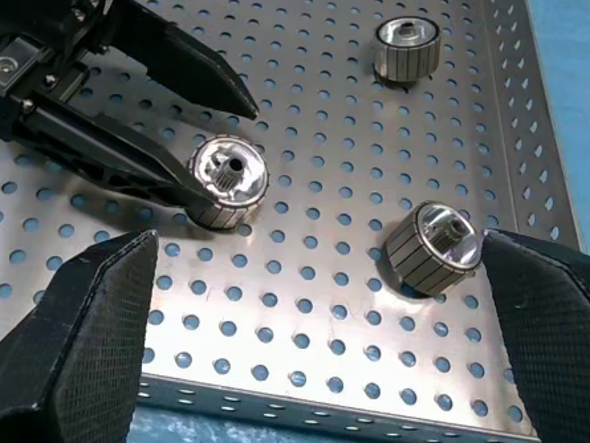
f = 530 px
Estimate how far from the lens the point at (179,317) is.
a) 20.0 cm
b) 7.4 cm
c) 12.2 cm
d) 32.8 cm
a)

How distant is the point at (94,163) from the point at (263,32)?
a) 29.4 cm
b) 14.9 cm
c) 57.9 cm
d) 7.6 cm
b)

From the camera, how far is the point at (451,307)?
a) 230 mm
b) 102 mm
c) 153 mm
a)

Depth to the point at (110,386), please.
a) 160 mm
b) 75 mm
b)

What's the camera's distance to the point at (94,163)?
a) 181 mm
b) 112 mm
a)

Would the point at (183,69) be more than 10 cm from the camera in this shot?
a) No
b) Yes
b)

